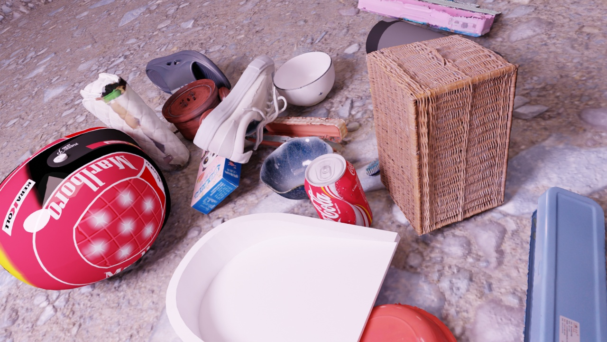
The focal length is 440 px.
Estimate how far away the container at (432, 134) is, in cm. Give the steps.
Edge pixels: (439, 37), (439, 228)
True size ≈ 21.4 cm
Size in the image = 228 - 37 = 191 px
Depth = focal length * true size / size in the image = 440 * 21.4 / 191 = 49.3 cm
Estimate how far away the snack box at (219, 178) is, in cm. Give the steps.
Edge pixels: (222, 156), (207, 214)
True size ≈ 9.7 cm
Size in the image = sqrt((222 - 207)^2 + (214 - 156)^2) = 60 px
Depth = focal length * true size / size in the image = 440 * 9.7 / 60 = 71.1 cm
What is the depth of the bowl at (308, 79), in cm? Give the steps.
Edge pixels: (273, 78), (335, 78)
True size ≈ 11.2 cm
Size in the image = 335 - 273 = 62 px
Depth = focal length * true size / size in the image = 440 * 11.2 / 62 = 79.5 cm
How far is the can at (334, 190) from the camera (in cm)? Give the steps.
Edge pixels: (328, 153), (357, 225)
True size ≈ 9.6 cm
Size in the image = sqrt((357 - 328)^2 + (225 - 153)^2) = 78 px
Depth = focal length * true size / size in the image = 440 * 9.6 / 78 = 54.2 cm
